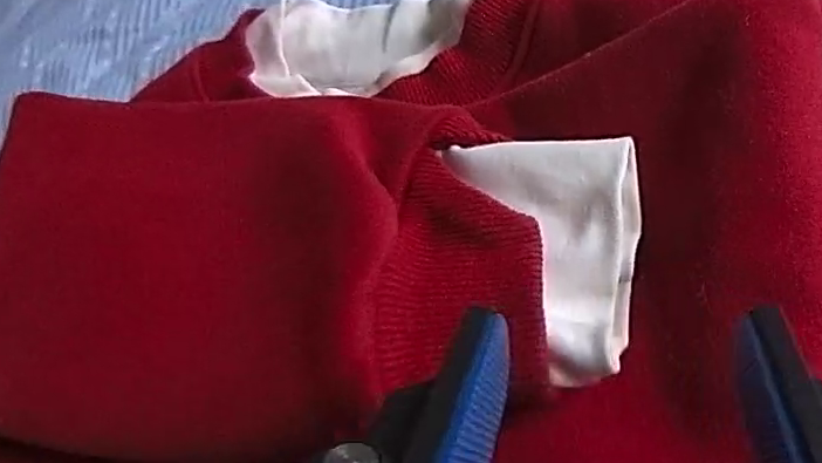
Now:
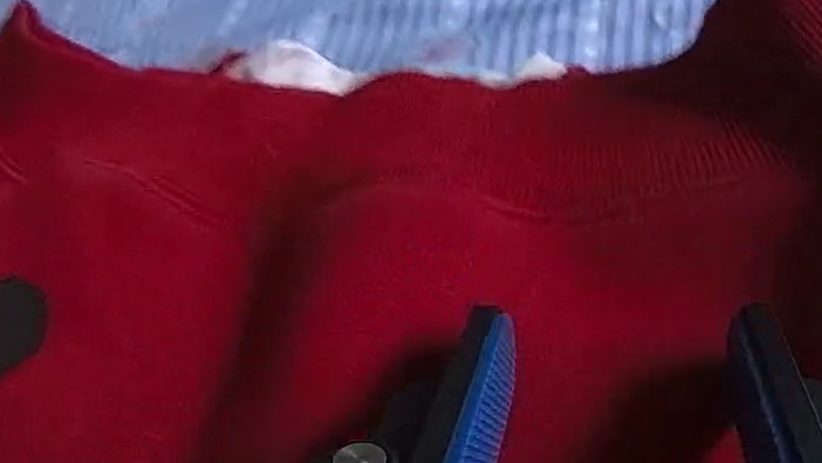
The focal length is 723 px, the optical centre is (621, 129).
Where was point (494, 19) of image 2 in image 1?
out of view
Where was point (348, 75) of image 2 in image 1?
[347, 13]
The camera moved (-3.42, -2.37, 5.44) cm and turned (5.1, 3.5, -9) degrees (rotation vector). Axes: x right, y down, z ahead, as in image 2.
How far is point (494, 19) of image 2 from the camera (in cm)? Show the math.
Same point in image 1: out of view, so can't triangulate
Depth: about 25.0 cm
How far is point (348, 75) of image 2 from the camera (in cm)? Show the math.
Same point in image 1: (347, 13)
Lens distortion: too large to triangulate
Depth: about 22.5 cm
